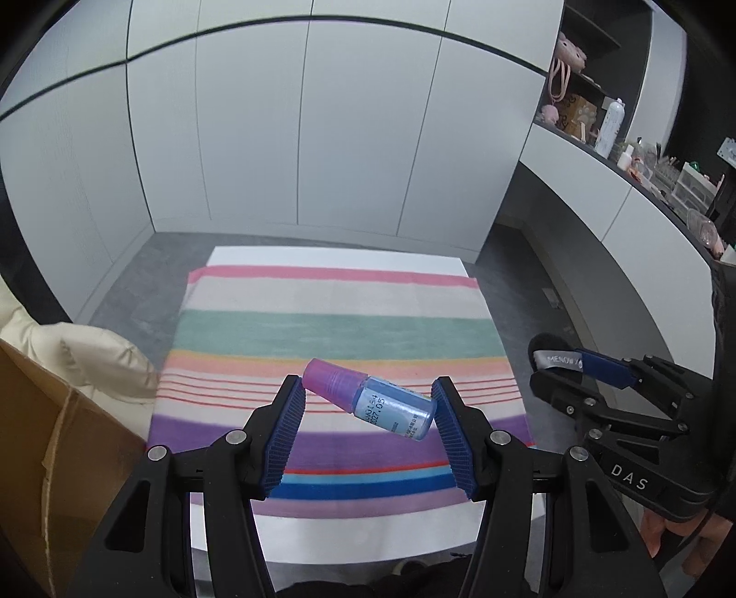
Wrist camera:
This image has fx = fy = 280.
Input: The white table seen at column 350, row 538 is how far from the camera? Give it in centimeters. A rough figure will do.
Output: 24 cm from the camera.
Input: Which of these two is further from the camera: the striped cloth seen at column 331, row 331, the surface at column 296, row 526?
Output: The striped cloth seen at column 331, row 331 is farther.
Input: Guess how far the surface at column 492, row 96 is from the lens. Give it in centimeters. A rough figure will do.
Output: Somewhere near 76 cm.
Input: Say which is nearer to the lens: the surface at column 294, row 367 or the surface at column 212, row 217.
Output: It's the surface at column 294, row 367.
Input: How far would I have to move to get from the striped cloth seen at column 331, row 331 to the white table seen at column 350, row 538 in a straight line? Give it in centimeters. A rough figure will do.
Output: Roughly 30 cm in a straight line.
